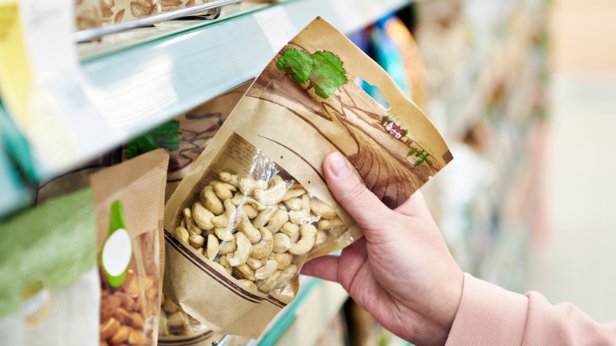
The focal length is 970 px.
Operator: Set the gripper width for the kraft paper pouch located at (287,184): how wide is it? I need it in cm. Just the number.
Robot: 13.9
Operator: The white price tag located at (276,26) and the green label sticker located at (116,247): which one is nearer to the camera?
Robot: green label sticker
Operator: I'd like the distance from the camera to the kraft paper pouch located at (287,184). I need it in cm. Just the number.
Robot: 76.1
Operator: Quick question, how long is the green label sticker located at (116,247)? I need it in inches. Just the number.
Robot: 2.3
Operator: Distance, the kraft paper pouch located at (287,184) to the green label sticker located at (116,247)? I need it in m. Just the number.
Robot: 0.157
